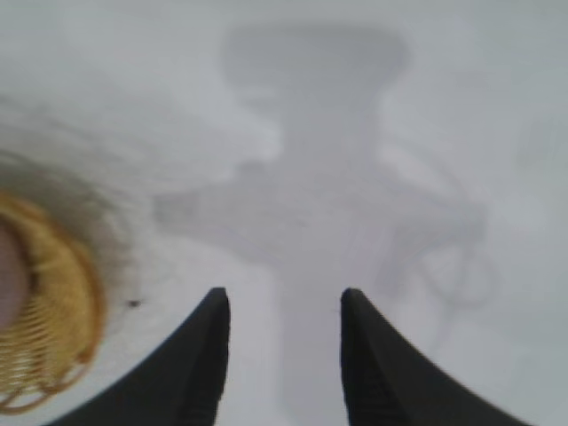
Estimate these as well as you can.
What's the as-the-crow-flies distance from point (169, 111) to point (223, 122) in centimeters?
About 2.6 centimetres.
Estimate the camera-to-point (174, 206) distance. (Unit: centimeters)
About 23.2 centimetres.
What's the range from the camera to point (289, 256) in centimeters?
About 23.3 centimetres.
